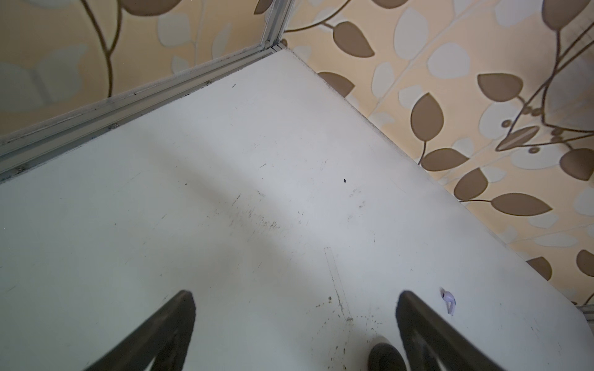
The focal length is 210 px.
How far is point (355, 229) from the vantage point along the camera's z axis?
0.330 meters

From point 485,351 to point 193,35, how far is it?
681 mm

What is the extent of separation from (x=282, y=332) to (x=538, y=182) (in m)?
0.679

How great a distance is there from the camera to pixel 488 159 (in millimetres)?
514

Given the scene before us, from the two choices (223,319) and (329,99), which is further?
(329,99)

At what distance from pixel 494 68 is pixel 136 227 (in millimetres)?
647

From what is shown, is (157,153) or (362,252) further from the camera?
(362,252)

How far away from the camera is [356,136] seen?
0.472 meters

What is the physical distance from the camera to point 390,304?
0.293 meters

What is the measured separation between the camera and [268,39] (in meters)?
0.536

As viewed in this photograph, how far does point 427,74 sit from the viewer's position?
466 millimetres

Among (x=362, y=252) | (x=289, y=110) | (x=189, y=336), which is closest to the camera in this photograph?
(x=189, y=336)

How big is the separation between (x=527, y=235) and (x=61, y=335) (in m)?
0.923

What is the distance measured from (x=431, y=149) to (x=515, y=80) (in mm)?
193

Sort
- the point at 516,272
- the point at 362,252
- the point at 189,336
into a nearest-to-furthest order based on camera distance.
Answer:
the point at 189,336, the point at 362,252, the point at 516,272

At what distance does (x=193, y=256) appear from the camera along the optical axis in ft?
0.678

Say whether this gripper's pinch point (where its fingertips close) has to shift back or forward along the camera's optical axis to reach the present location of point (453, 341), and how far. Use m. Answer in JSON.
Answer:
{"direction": "back", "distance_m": 0.028}

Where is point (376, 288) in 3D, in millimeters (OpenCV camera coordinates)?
(113, 137, 295)

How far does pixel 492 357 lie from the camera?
0.340 metres

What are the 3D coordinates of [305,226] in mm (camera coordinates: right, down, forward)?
(12, 53, 288)

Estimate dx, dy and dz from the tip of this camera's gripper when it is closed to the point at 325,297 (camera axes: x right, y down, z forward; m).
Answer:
(0.036, 0.076, 0.158)

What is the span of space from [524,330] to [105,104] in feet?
2.716

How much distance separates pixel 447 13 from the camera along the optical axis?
400 mm

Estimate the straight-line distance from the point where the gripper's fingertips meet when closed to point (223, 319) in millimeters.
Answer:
138

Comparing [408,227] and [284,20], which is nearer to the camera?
[408,227]

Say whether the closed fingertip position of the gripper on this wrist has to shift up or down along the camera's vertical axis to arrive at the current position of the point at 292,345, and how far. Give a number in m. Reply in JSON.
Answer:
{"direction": "down", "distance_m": 0.102}

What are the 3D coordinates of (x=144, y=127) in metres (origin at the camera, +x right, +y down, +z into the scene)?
(-0.180, -0.064, 0.246)
